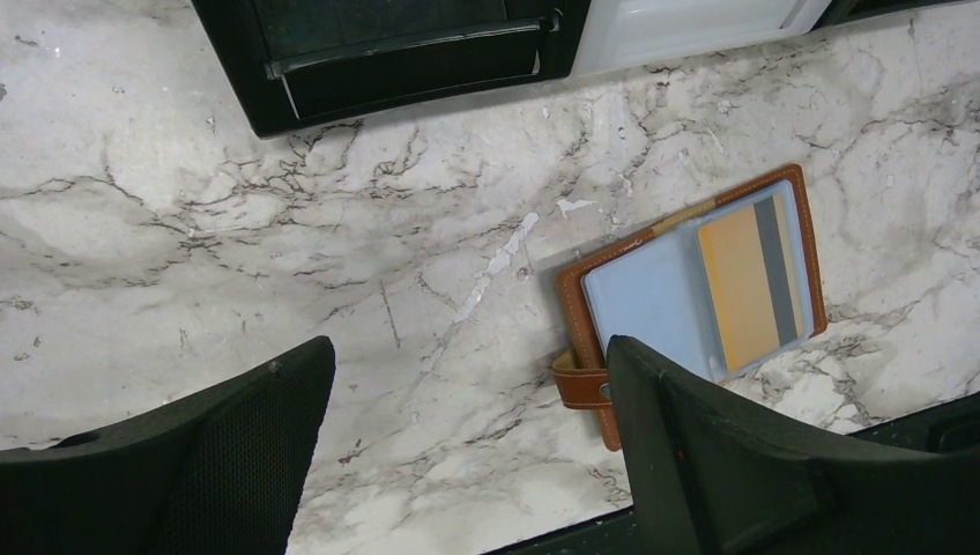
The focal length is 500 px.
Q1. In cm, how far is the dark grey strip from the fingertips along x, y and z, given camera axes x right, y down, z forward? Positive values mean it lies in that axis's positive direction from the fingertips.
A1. (15.4, -4.1, 11.6)

